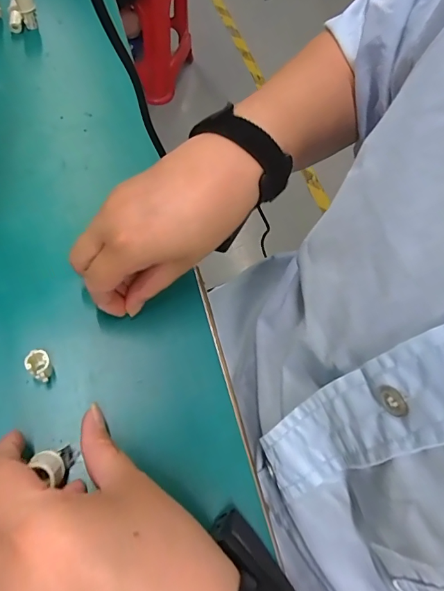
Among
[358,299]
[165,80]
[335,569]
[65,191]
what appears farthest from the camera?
[165,80]

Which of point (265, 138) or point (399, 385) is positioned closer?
point (399, 385)

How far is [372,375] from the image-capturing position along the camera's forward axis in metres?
0.185

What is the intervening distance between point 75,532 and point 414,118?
223mm

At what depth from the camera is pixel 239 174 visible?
244mm

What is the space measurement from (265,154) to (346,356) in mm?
134

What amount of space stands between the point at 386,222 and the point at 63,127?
30.7cm

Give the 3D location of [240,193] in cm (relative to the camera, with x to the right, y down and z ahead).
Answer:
(1.1, -6.3, 24.7)

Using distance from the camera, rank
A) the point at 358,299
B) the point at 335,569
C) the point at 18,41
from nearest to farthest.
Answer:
1. the point at 358,299
2. the point at 335,569
3. the point at 18,41

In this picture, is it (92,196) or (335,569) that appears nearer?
(335,569)

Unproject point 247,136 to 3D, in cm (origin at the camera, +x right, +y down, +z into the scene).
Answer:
(1.6, -10.2, 25.5)

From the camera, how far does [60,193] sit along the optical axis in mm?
336

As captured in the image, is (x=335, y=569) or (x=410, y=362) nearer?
(x=410, y=362)

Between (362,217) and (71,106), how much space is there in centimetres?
30.9

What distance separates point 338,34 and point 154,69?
3.598ft

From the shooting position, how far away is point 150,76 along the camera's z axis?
123.5cm

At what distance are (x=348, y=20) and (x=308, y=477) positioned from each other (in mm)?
330

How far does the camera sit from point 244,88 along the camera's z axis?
6.037ft

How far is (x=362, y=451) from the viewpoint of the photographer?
0.199 meters

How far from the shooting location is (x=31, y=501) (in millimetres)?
183

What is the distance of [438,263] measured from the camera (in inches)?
6.51

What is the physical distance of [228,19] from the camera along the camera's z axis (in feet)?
5.096

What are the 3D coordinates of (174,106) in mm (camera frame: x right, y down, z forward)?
(-201, -809, 1640)
